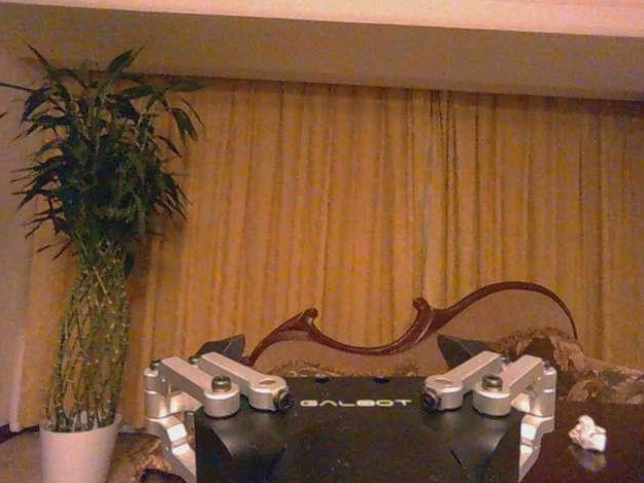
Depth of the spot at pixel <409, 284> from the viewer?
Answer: Roughly 257.6 cm.
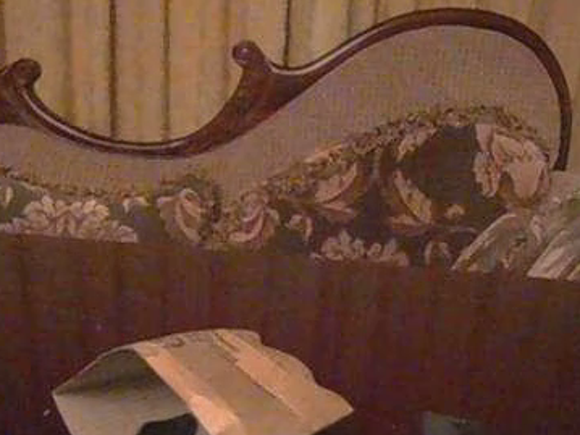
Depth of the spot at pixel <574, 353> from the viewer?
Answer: Roughly 34.2 cm.
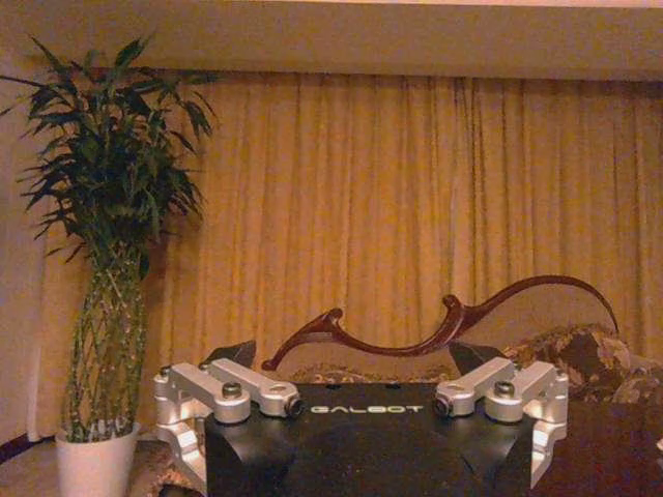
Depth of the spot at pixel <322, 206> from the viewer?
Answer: Roughly 252.9 cm.
